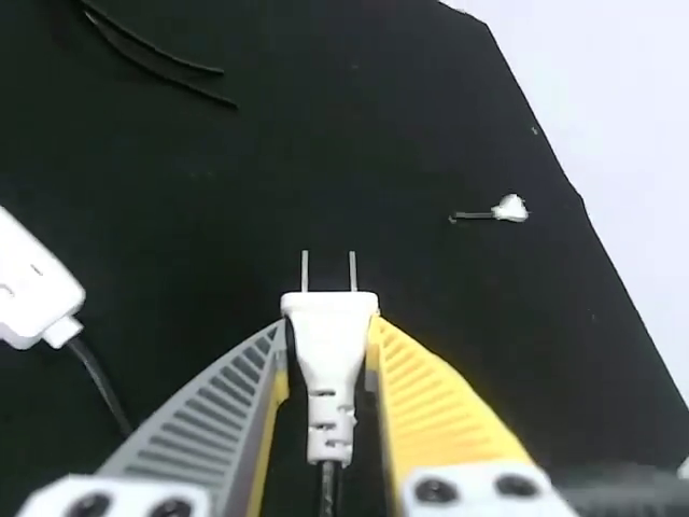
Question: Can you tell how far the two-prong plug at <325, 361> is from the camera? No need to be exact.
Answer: Approx. 13 cm.

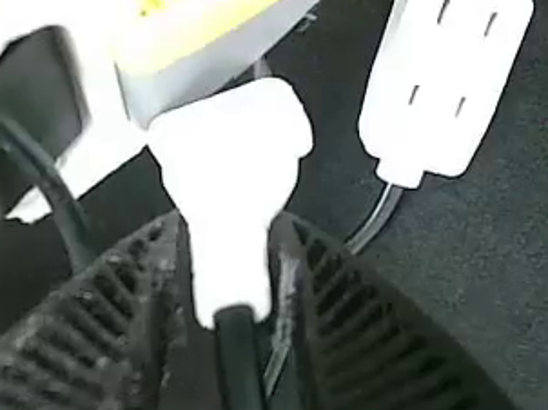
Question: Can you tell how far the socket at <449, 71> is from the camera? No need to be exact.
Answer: Approx. 20 cm.

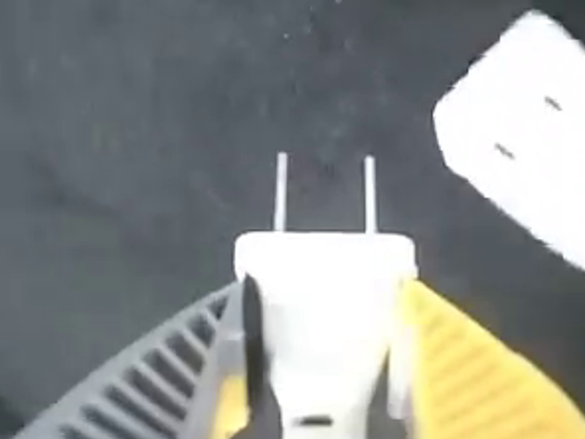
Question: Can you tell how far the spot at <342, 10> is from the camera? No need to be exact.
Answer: Approx. 16 cm.

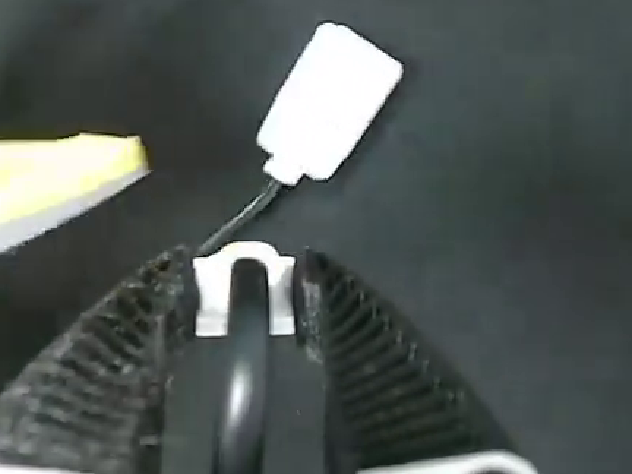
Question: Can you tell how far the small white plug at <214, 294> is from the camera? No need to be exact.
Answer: Approx. 14 cm.

